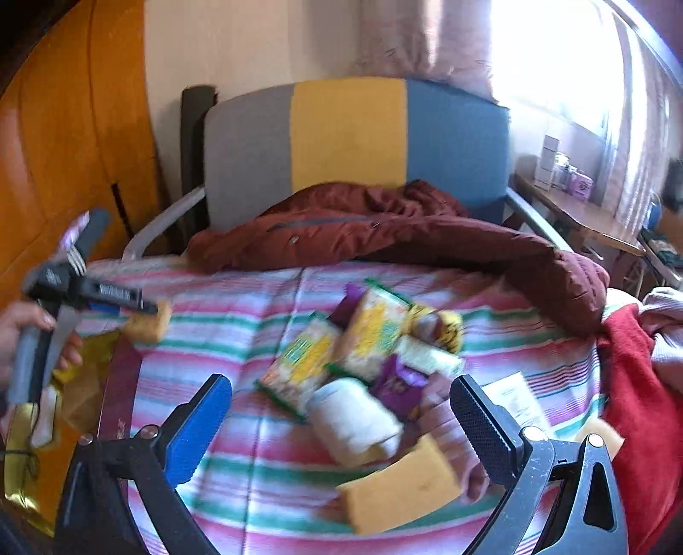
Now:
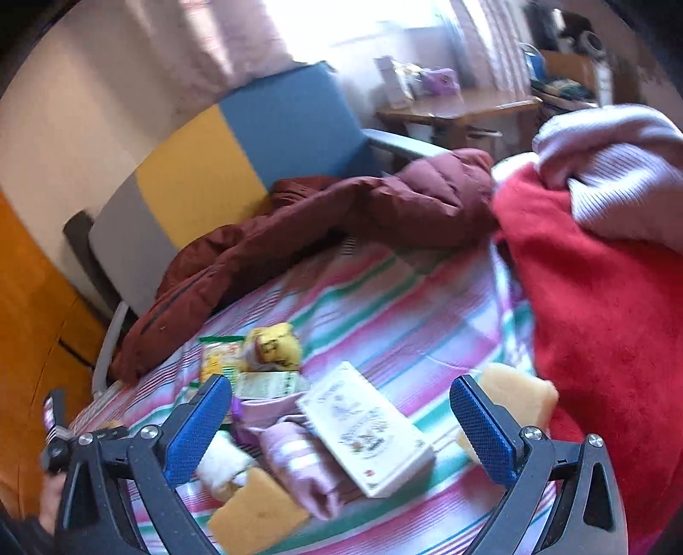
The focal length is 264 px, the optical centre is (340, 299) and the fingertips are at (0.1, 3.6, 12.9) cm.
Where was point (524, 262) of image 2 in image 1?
[618, 368]
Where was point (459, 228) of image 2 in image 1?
[587, 321]
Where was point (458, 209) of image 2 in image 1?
[595, 309]
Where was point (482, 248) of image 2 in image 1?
[588, 343]
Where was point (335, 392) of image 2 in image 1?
[513, 394]
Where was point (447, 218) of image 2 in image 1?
[588, 311]
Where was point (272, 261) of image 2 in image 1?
[432, 252]
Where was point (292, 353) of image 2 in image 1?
[459, 344]
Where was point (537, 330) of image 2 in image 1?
[609, 415]
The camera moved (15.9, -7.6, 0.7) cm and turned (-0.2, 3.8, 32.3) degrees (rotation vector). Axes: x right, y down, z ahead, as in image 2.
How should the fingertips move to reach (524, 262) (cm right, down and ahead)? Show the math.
Match in image 1: (618, 368)
Lens distortion: too large to triangulate
Depth by eye ≈ 18.4 cm
Right of the camera ≈ 15.8 cm
Down from the camera ≈ -3.1 cm
From the fingertips = (right, down, depth) − fingertips = (15.8, -3.1, 18.4) − (0.1, 3.6, 12.9) = (15.7, -6.7, 5.5) cm
Would closing now pinch that exact spot? no
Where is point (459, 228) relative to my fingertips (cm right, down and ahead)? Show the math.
Match in image 1: (587, 321)
Lens distortion: too large to triangulate
Depth by eye ≈ 24.9 cm
Right of the camera ≈ 12.4 cm
Down from the camera ≈ -7.4 cm
From the fingertips = (right, down, depth) − fingertips = (12.4, -7.4, 24.9) − (0.1, 3.6, 12.9) = (12.3, -11.0, 12.0) cm
Would closing now pinch that exact spot? no
